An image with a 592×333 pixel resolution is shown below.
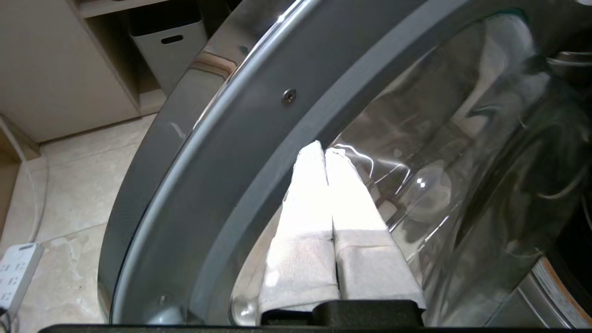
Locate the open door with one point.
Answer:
(222,152)

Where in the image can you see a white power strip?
(14, 273)

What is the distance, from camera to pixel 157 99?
1.108 meters
